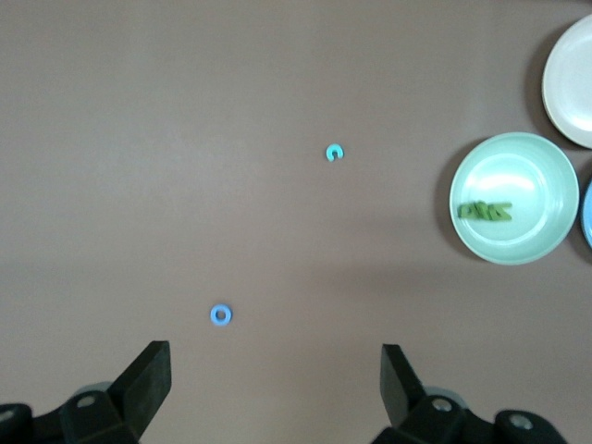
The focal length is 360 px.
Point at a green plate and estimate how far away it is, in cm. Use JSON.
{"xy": [516, 168], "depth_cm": 55.4}
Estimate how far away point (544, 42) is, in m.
0.542
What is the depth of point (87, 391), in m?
0.110
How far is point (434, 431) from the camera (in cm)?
9.3
